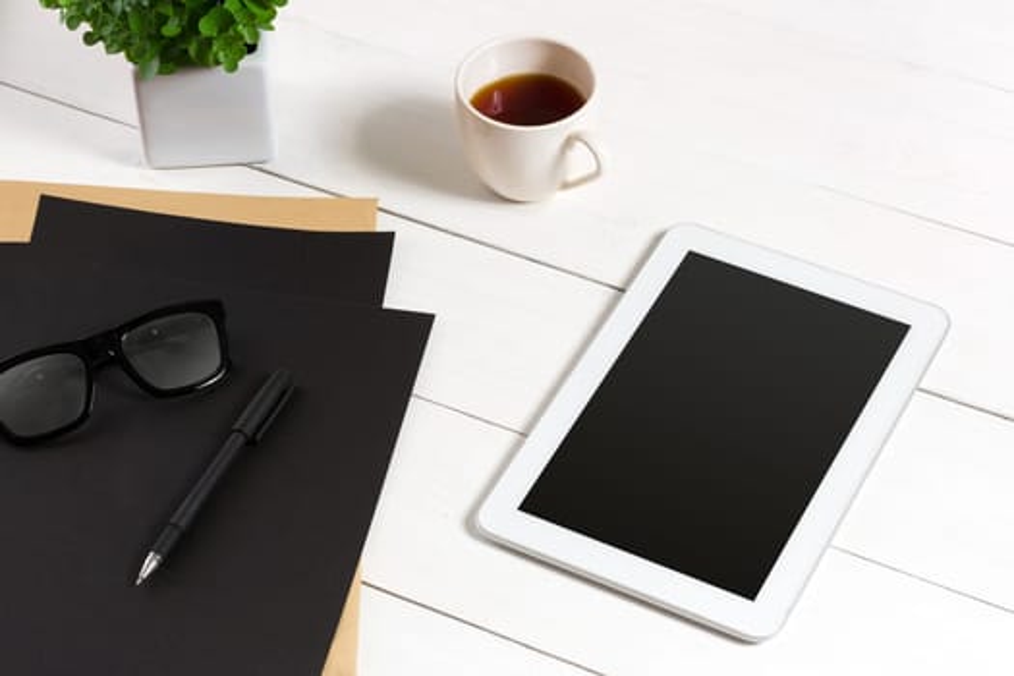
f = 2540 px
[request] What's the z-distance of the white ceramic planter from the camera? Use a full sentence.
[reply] The white ceramic planter has a depth from the camera of 4 feet.
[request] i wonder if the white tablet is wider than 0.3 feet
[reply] Yes.
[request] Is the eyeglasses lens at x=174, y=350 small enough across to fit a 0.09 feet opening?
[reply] No.
